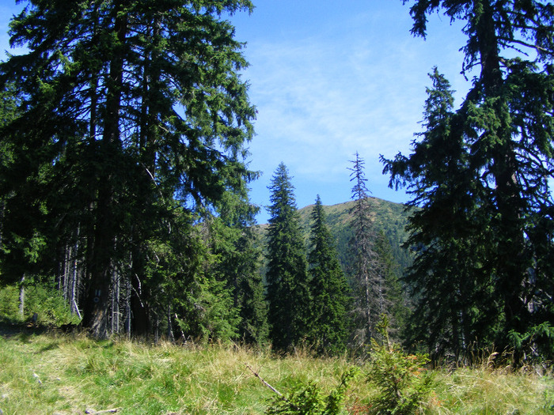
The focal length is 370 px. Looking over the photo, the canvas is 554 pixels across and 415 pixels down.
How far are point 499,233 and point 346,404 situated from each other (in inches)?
232

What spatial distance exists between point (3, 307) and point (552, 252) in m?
24.6

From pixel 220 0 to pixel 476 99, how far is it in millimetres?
7778

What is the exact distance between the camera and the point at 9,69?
9047mm

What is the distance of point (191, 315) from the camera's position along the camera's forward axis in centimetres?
1054

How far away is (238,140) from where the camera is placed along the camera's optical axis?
12.3 metres

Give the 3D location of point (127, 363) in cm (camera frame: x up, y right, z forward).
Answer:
(-250, -241, 589)

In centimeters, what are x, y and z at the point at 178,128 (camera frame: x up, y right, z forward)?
(206, -256, 952)

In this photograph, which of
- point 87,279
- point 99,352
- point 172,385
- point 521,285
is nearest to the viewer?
point 172,385

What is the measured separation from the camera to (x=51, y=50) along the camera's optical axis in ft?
31.9

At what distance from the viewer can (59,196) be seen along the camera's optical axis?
817cm

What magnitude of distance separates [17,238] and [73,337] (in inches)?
93.4

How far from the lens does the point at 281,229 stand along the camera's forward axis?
32312mm

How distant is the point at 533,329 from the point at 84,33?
13.0m

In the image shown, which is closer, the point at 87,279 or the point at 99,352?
the point at 99,352

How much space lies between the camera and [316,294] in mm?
30531

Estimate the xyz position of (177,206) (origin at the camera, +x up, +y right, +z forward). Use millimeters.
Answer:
(20, -2527, 9328)

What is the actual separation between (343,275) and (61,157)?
2743cm

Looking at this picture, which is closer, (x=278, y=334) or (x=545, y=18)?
(x=545, y=18)

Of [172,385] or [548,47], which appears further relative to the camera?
[548,47]

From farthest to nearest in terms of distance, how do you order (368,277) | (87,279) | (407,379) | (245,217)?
(368,277), (245,217), (87,279), (407,379)

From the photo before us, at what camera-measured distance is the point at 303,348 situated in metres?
6.93

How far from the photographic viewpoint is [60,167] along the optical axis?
29.2 feet
